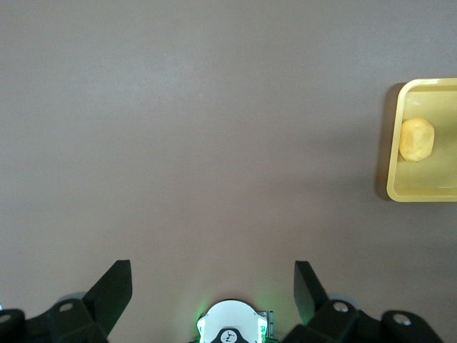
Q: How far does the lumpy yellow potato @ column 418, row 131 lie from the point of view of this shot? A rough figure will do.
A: 56 centimeters.
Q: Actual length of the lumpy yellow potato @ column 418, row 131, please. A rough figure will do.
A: 9 centimeters.
